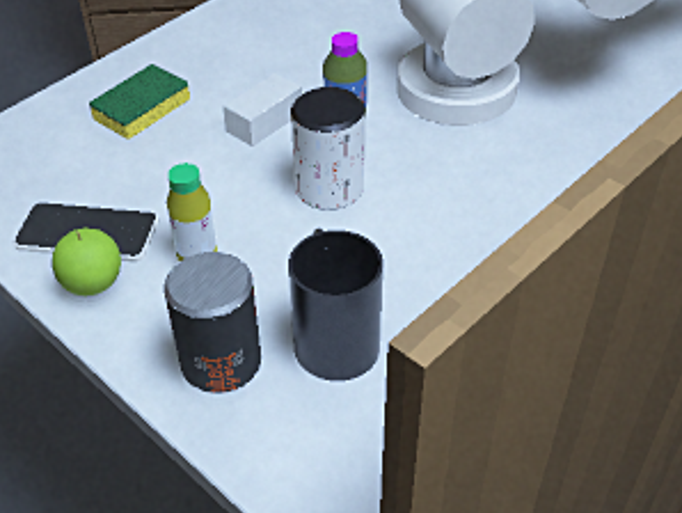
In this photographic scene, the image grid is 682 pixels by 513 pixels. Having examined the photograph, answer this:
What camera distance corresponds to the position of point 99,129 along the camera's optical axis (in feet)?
3.465

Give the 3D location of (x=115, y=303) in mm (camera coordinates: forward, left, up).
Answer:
(858, 221, -46)

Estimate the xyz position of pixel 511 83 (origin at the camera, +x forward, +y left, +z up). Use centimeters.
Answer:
(104.5, -19.1, 19.6)

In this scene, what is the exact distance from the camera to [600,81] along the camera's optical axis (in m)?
1.104

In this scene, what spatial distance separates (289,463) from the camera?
0.733 metres

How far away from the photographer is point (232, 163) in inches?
39.62

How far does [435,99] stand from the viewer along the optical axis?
102.8 centimetres

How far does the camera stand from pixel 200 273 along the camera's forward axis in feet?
2.406

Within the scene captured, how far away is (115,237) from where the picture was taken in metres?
0.912

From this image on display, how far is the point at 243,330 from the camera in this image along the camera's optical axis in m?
0.738

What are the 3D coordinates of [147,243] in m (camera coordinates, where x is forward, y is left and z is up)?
(0.907, 0.200, 0.013)

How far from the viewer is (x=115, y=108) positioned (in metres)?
1.040
